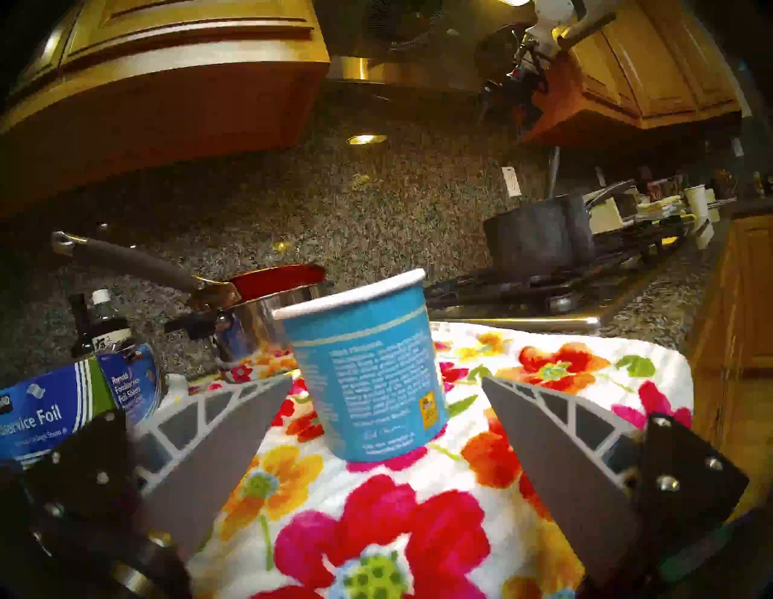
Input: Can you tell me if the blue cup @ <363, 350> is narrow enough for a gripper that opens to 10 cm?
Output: yes
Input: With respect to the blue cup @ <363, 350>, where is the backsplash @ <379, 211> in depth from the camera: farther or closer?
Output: farther
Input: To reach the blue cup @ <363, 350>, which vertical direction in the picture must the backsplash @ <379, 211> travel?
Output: down
